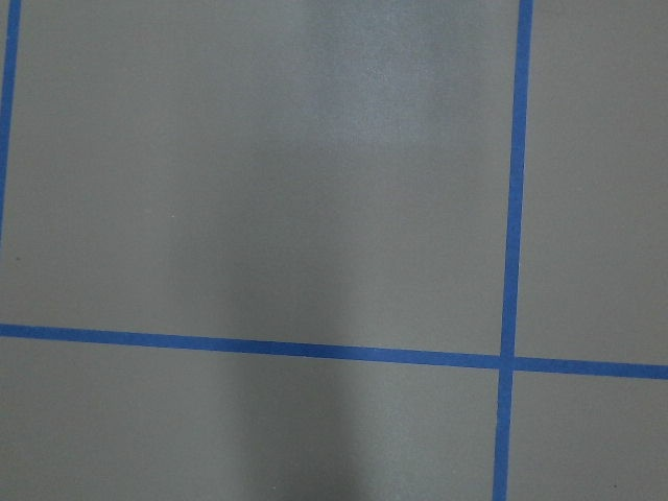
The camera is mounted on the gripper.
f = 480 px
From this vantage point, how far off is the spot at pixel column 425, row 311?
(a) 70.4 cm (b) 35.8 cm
b
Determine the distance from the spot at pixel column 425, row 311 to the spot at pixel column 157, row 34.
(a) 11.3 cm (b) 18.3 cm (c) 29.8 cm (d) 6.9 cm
c
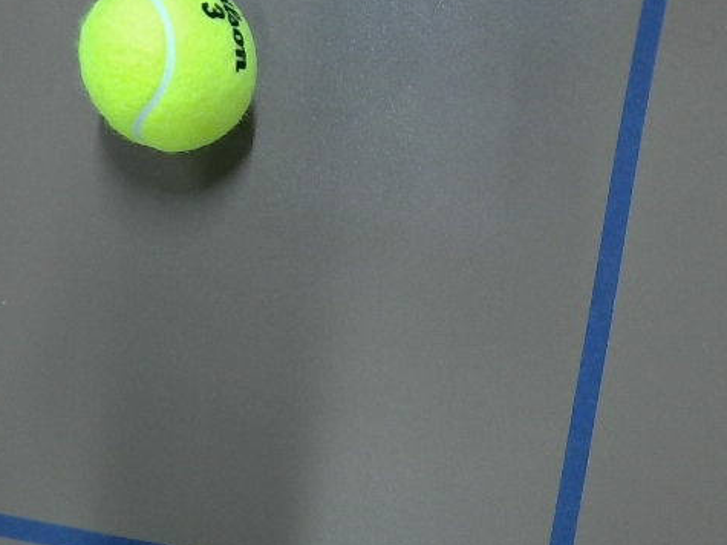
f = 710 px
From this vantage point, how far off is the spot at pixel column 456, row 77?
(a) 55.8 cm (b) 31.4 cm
b
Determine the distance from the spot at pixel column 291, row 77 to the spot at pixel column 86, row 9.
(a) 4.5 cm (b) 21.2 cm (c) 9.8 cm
c
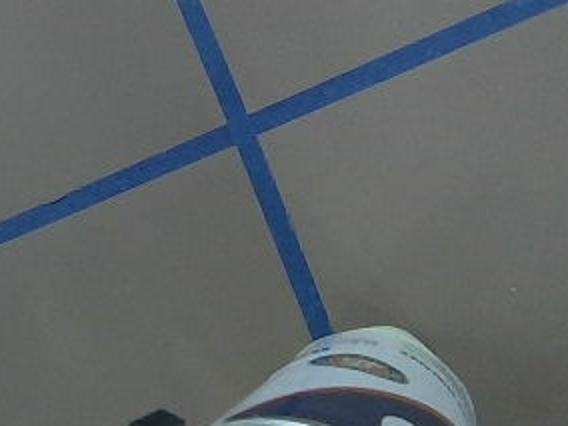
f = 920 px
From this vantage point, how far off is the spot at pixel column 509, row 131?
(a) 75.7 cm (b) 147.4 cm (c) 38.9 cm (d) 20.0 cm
c
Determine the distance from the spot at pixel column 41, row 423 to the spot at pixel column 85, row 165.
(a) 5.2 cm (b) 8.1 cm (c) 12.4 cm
c
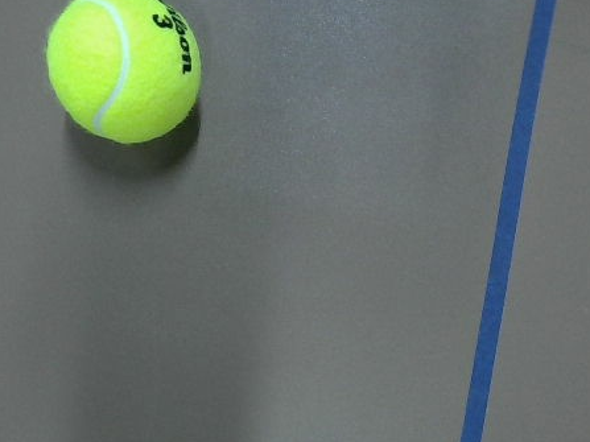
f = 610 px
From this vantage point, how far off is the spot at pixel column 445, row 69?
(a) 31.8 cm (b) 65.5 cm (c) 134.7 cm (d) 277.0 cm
a
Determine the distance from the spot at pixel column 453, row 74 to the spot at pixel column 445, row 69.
0.5 cm.
